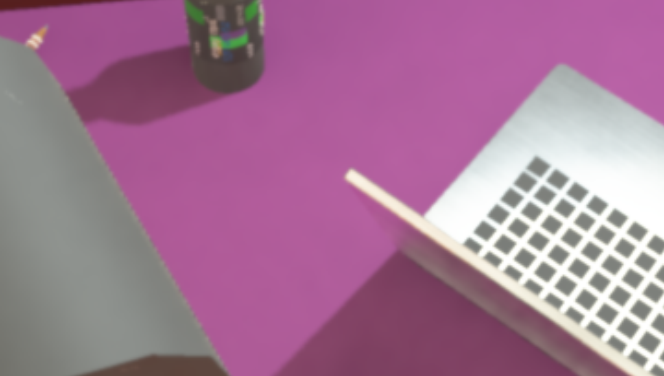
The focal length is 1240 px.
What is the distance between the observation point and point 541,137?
39.75 inches

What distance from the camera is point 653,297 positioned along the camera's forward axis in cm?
93.5

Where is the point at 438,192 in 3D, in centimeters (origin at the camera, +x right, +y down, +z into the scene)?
(8.5, 0.4, 99.5)

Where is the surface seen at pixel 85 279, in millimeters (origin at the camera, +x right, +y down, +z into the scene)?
(-50, 19, 263)

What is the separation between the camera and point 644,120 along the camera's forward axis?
102.0 cm

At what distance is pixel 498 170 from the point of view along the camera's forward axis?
3.256 feet

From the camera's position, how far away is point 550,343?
2.749 ft

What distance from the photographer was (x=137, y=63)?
1055 mm

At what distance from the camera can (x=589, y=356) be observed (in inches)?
29.58

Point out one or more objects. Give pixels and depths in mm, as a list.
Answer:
- laptop [659, 281]: 942 mm

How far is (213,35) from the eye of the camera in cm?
97.5
